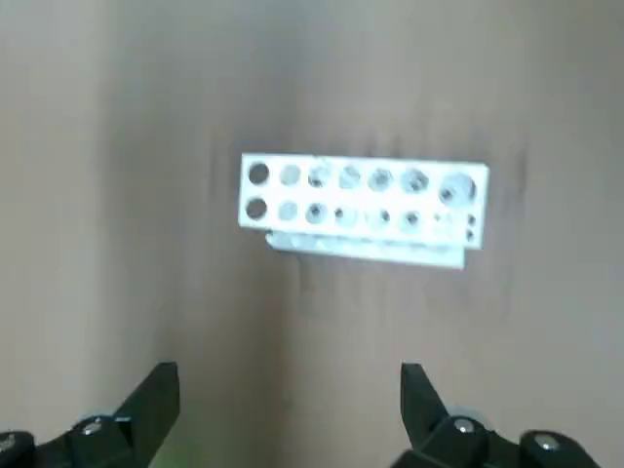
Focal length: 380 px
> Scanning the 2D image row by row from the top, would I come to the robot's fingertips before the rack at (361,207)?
No.
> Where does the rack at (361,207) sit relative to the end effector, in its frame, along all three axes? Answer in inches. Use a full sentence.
Along the gripper's own axes, the rack at (361,207) is offset from the fingertips by 2.0 inches right, 2.3 inches up and 7.5 inches forward.
